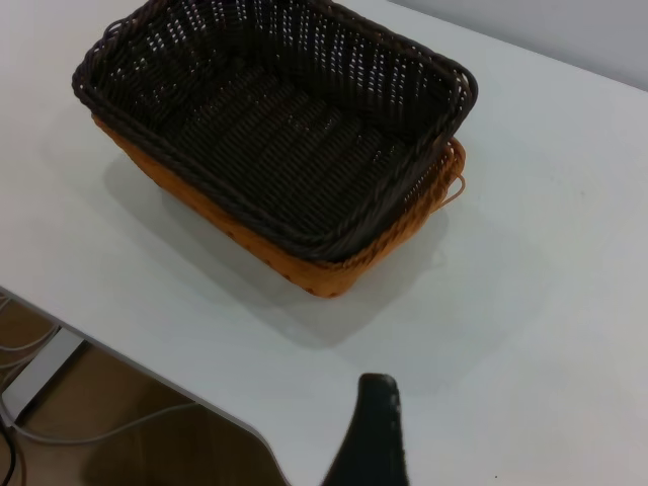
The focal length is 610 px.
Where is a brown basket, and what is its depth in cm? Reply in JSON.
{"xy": [300, 113], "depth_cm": 61.0}
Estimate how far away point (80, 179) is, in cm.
59.9
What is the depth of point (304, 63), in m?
0.59
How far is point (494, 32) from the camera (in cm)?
74.8
